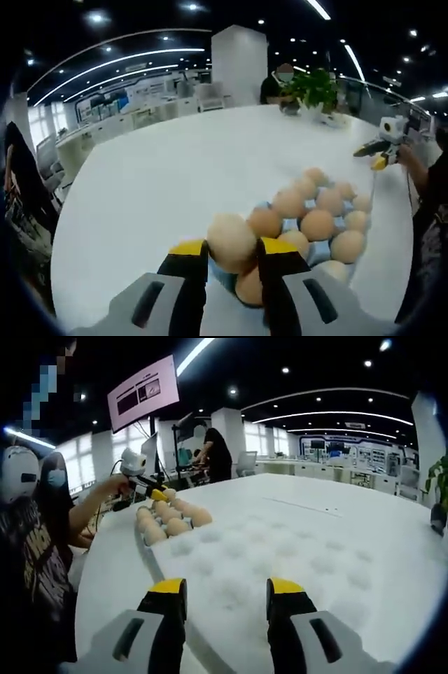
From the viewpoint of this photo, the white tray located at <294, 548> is 18.7 centimeters away.
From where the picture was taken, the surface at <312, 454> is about 481.7 centimeters away.
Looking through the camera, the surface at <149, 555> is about 23.9 centimeters away.
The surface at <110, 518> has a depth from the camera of 47.7 centimeters.
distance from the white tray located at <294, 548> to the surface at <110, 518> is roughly 64.8 centimeters
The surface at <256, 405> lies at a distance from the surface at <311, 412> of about 199.0 centimeters.
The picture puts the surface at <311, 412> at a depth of 362.0 centimeters.
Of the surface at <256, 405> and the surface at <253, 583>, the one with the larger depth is the surface at <256, 405>.
